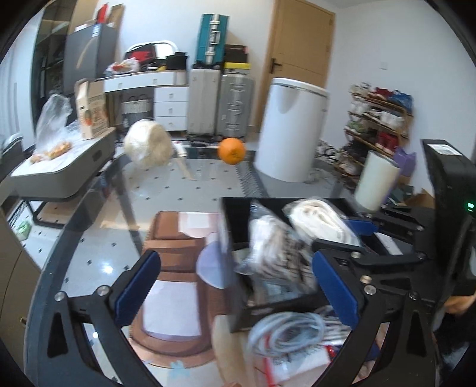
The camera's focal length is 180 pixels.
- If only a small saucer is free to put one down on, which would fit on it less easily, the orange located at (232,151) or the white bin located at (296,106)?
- the white bin
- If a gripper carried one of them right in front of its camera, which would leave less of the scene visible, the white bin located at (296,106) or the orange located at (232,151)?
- the white bin
